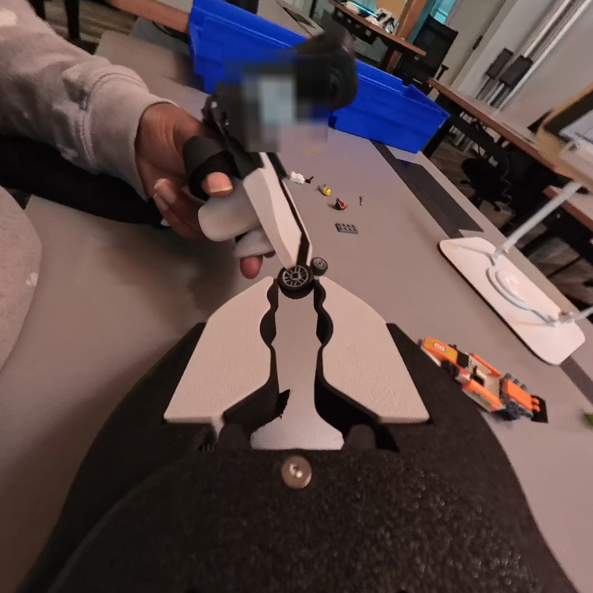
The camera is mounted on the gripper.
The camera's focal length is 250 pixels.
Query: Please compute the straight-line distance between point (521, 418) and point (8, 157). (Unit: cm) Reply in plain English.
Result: About 53 cm.
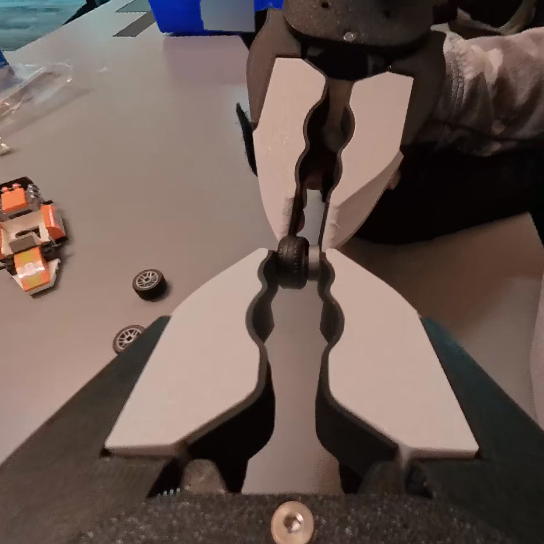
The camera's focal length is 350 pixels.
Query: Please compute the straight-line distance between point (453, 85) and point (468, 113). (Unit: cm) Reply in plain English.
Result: About 3 cm.
